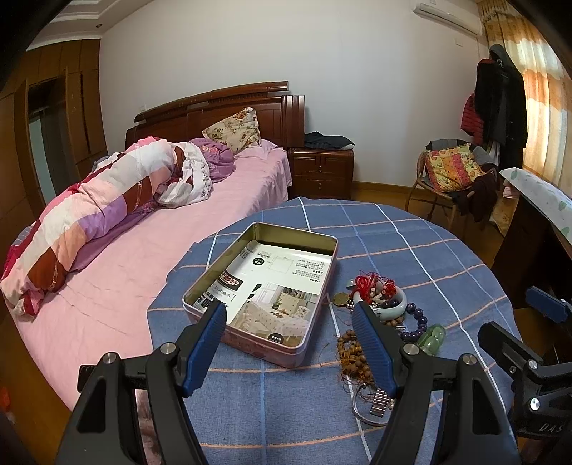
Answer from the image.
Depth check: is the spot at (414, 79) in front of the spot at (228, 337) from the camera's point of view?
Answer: no
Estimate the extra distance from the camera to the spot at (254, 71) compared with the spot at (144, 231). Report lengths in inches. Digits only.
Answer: 31.2
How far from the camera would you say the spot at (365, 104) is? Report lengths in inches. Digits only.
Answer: 63.4
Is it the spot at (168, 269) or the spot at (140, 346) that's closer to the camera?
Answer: spot at (140, 346)
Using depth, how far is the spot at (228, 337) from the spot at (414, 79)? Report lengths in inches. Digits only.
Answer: 92.7
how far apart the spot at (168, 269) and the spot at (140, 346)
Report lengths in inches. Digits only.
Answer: 10.0
